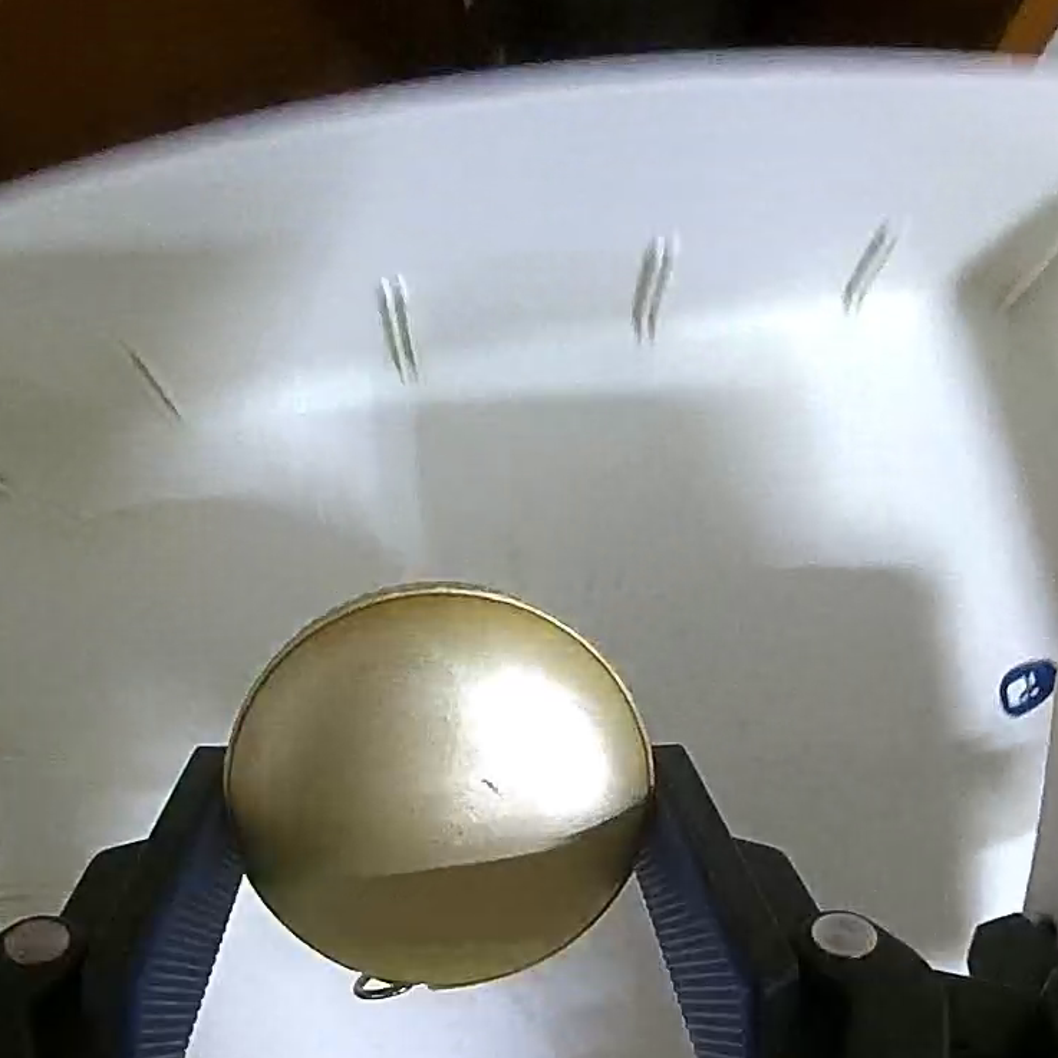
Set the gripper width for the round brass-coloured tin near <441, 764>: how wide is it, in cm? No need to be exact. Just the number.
5
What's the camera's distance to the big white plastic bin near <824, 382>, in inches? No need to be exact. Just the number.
8
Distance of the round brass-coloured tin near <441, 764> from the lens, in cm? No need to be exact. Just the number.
10
